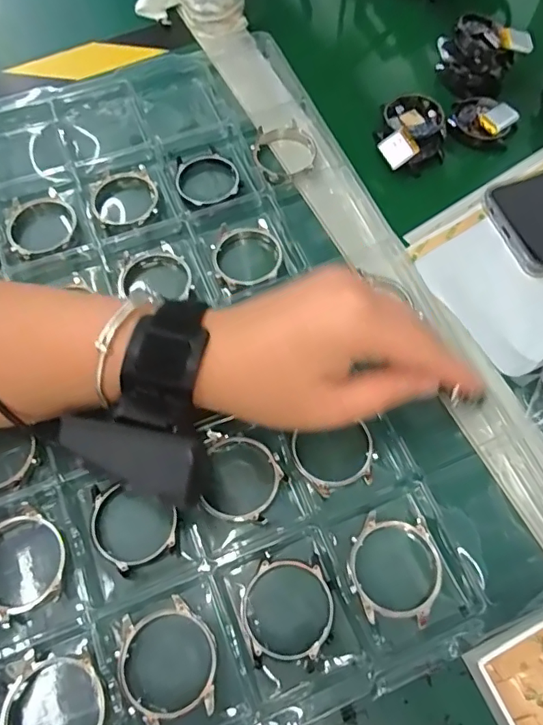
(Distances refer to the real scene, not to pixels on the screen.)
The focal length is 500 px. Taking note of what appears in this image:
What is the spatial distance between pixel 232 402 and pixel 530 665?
0.189m

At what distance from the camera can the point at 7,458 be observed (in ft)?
0.936

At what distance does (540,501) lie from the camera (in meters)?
0.270

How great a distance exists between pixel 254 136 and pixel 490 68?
0.195m

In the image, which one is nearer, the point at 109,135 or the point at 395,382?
the point at 395,382

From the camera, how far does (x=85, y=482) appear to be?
0.916ft

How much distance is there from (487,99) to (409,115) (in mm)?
67

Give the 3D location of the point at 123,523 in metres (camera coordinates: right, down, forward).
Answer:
(-0.081, 0.089, 0.274)

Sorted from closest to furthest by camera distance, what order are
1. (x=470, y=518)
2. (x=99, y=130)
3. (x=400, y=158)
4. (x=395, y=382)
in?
(x=395, y=382), (x=470, y=518), (x=400, y=158), (x=99, y=130)

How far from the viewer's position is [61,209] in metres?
0.364

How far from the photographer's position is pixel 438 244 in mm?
351

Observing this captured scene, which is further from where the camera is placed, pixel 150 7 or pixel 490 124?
pixel 150 7

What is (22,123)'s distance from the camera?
39.3 centimetres

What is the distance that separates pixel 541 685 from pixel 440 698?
0.154 feet

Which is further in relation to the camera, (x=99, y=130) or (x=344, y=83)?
(x=344, y=83)

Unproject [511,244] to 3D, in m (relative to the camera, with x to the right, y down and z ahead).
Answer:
(0.169, -0.082, 0.355)

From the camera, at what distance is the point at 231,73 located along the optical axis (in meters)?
0.427

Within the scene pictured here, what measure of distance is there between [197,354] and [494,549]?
186mm

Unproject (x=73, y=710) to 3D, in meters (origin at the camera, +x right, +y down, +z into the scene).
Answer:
(-0.106, 0.187, 0.264)

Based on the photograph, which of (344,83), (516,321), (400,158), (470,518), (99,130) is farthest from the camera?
(344,83)

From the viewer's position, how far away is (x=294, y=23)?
611 mm

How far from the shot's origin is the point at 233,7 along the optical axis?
1.386 feet

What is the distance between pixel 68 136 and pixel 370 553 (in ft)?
1.185
